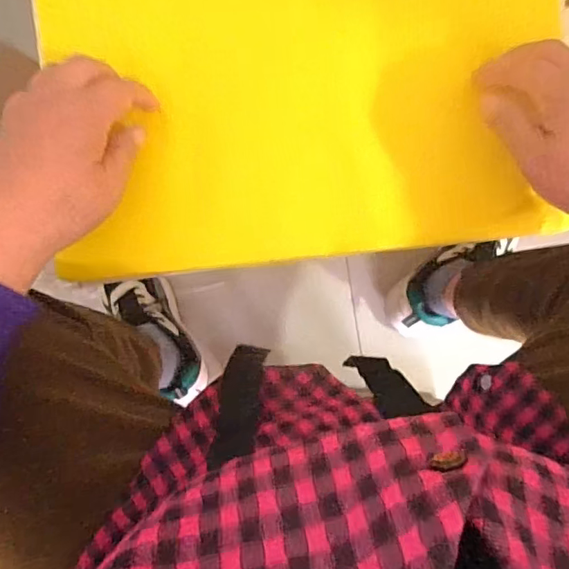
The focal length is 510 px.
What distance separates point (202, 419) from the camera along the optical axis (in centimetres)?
39.0

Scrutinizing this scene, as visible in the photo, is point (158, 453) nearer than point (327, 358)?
Yes

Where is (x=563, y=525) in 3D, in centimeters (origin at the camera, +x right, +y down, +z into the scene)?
(10.5, 9.1, 19.2)

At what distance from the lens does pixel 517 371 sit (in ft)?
1.266

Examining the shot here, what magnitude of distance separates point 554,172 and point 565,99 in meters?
0.042

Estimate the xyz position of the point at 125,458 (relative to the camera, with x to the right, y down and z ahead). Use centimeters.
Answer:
(-11.8, 13.0, 39.0)

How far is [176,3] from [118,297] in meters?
0.450

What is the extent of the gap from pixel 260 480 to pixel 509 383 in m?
0.243

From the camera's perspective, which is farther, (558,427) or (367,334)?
(367,334)

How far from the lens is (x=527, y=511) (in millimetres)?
191

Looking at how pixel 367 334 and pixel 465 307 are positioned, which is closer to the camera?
pixel 465 307

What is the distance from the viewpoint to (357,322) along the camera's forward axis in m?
0.795

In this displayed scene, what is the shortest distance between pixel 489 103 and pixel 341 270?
48.6 cm

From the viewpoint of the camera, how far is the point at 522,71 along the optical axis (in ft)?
1.010

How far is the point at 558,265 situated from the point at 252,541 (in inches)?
15.87

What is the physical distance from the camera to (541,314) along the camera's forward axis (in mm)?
500

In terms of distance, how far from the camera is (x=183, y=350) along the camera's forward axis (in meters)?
0.681

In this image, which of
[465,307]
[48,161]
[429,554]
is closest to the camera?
[429,554]

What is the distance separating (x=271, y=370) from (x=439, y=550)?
0.843 feet

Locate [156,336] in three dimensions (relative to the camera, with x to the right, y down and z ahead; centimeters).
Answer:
(-15.8, 6.5, 64.6)

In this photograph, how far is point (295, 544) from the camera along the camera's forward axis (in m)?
0.186

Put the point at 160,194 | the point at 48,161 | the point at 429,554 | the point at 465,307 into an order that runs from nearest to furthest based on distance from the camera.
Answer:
1. the point at 429,554
2. the point at 48,161
3. the point at 160,194
4. the point at 465,307

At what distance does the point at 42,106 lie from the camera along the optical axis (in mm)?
270
